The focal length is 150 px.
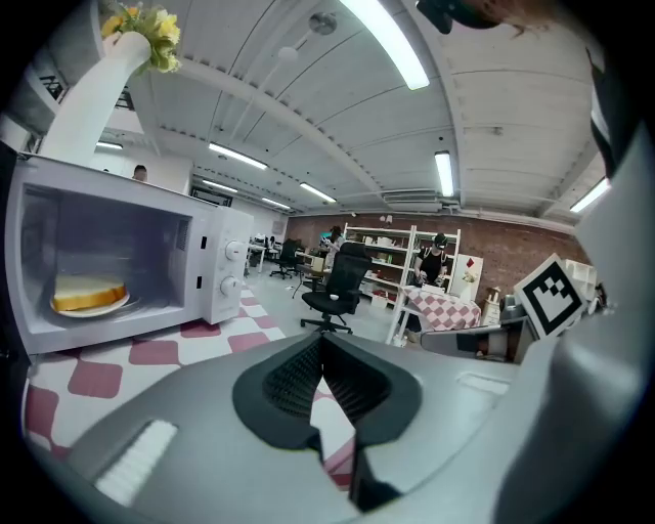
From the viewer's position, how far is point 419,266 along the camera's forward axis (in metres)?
1.77

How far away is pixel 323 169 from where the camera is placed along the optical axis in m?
3.31

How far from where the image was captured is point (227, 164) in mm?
3437

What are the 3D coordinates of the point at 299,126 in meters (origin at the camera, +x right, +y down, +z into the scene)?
(-0.362, -1.949, 1.875)

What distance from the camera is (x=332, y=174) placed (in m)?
3.48

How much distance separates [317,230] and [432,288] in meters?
4.21

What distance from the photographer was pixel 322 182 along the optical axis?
402.7 centimetres

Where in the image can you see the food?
(90, 298)

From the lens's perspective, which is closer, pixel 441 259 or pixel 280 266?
pixel 441 259

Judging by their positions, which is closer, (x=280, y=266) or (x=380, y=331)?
(x=380, y=331)

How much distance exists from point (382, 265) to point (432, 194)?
208.4 centimetres

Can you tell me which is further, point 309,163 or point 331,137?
point 309,163

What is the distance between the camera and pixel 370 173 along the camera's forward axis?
306.0cm

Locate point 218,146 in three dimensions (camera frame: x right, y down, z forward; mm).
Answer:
(-1886, -1983, 2092)

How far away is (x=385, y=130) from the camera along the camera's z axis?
69.86 inches

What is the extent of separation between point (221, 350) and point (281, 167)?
4.18 m

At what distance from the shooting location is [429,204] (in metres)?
3.02

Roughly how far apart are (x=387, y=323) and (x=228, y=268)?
2.69 metres
